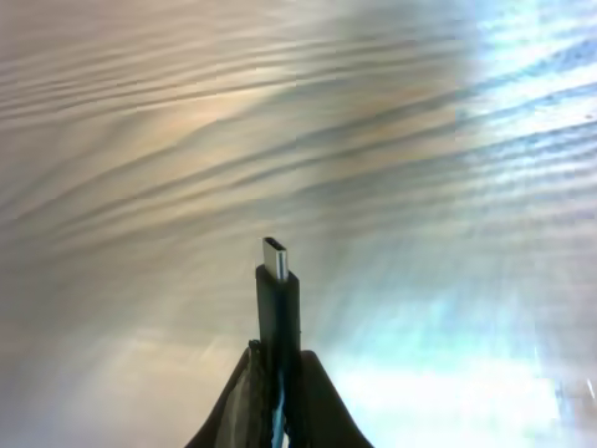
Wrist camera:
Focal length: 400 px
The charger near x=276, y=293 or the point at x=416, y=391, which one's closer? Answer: The charger near x=276, y=293
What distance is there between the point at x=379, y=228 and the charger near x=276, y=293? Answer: About 3.6 in
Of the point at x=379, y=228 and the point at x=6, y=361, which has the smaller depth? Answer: The point at x=379, y=228
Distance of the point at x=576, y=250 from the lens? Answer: About 5.8 in
